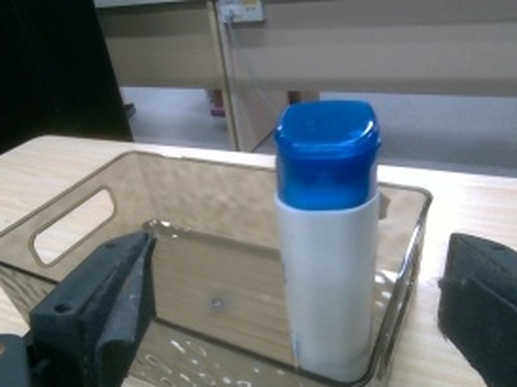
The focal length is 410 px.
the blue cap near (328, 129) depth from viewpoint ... 12 centimeters.
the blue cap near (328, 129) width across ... 3 centimeters.
